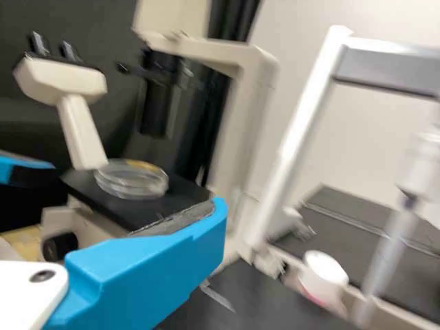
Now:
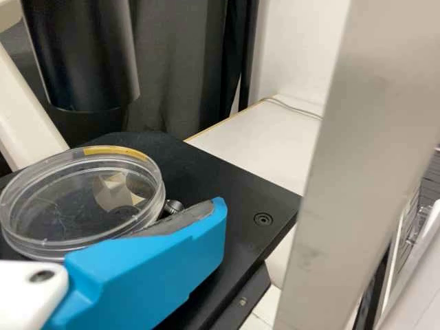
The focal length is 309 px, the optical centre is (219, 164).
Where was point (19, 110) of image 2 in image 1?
[91, 143]
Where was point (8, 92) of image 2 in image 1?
[88, 134]
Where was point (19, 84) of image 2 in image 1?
[93, 131]
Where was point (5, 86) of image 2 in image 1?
[87, 130]
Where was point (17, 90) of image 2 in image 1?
[92, 134]
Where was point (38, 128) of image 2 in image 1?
[98, 154]
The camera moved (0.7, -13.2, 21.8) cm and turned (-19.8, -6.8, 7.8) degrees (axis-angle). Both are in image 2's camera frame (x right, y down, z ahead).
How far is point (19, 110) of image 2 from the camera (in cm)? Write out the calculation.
Same point in image 1: (91, 143)
Lens distortion: small
With the camera's turn undone = (91, 143) rotated by (19.8, 6.8, -7.8) degrees = (115, 49)
Disparity in x = 115 - 19 = 96 px
Pixels from centre = 115 - 219 = -104 px
Depth = (focal length * move right - pixels from centre * move ahead) / disparity = (309 * 0.7 - (-104) * 21.8) / 96 = (216.3 - (-2267.2)) / 96 = 2483.5 / 96 = 25.9 cm
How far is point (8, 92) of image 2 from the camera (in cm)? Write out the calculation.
Same point in image 1: (88, 134)
Lens distortion: small
With the camera's turn undone = (88, 134) rotated by (19.8, 6.8, -7.8) degrees = (110, 39)
Disparity in x = 110 - 8 = 102 px
Pixels from centre = 110 - 219 = -109 px
Depth = (focal length * move right - pixels from centre * move ahead) / disparity = (309 * 0.7 - (-109) * 21.8) / 102 = (216.3 - (-2376.2)) / 102 = 2592.5 / 102 = 25.4 cm
